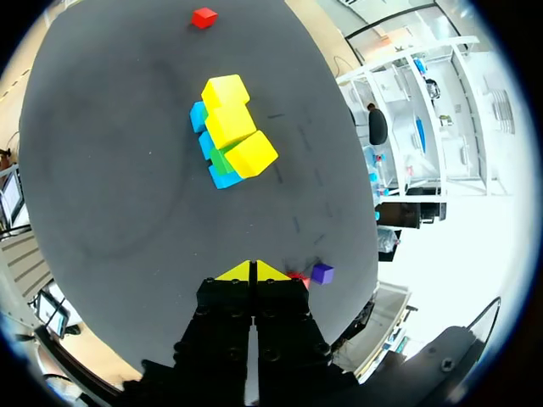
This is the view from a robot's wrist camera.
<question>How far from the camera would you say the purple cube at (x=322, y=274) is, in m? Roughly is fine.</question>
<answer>The depth is 0.29 meters.</answer>
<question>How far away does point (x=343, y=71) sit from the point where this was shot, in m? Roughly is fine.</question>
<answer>1.74 meters.</answer>
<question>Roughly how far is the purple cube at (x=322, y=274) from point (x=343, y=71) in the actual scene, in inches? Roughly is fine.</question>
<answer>I'd say 99 inches.</answer>
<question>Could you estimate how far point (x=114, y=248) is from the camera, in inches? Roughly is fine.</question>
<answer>That's 6 inches.</answer>
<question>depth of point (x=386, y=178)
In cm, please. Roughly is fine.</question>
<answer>It's roughly 134 centimeters from the lens.</answer>
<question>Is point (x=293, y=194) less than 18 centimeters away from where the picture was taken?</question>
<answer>no</answer>
